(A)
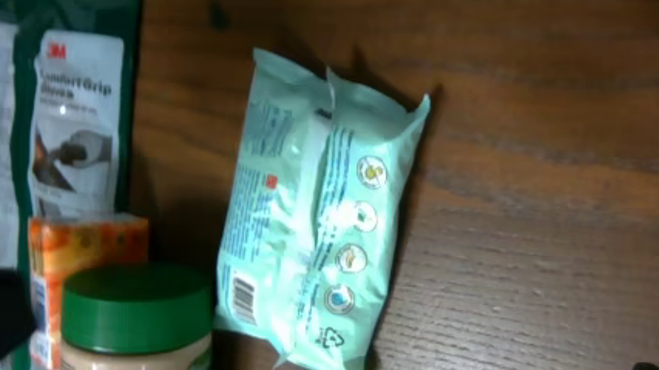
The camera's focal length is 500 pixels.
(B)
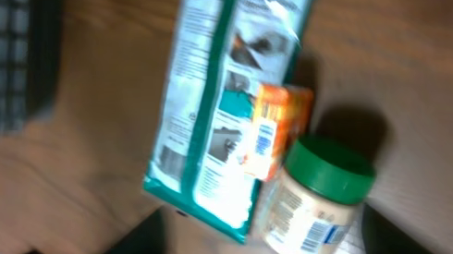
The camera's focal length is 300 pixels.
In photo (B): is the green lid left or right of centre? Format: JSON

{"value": "right"}

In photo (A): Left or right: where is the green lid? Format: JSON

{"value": "left"}

